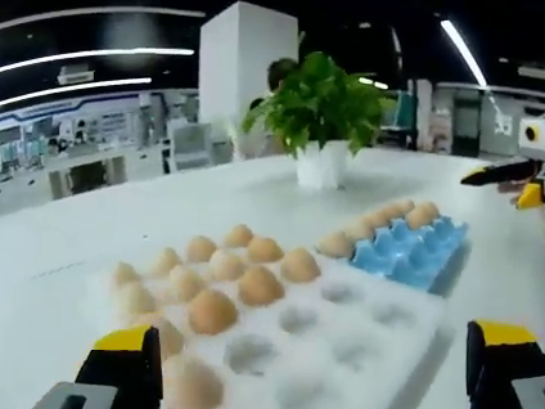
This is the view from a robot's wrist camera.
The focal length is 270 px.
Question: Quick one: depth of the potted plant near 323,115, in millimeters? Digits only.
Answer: 608

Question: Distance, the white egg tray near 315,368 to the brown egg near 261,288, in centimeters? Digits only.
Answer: 8.7

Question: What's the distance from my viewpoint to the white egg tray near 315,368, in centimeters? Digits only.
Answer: 15.5

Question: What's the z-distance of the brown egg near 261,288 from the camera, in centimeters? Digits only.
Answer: 22.2

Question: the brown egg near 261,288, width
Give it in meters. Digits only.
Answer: 0.037

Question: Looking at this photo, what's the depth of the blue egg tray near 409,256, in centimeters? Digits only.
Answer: 29.9

